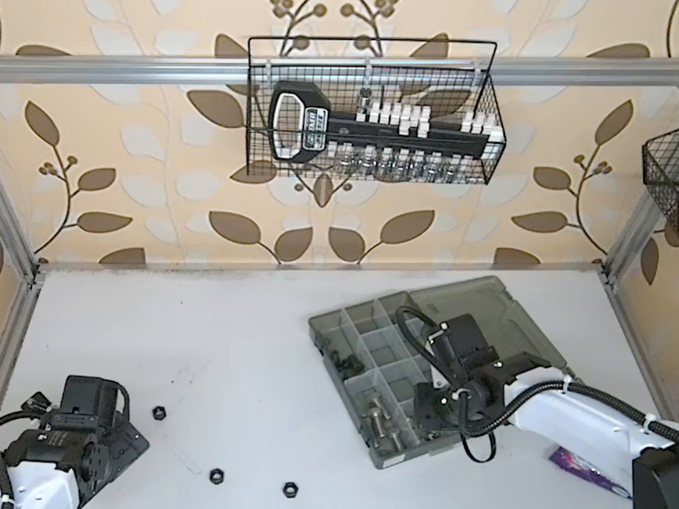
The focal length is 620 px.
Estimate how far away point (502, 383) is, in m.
0.66
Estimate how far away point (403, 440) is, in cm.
97.0
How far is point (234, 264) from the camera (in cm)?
125.6
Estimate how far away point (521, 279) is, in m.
1.21
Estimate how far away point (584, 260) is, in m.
1.26
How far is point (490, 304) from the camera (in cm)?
116.8
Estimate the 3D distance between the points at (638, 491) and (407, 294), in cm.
67.0
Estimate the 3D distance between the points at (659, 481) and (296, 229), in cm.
82.9
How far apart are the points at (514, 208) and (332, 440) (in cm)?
56.1
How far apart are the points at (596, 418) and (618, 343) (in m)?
0.64
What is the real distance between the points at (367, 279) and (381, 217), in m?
0.13
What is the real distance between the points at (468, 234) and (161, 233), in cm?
59.9
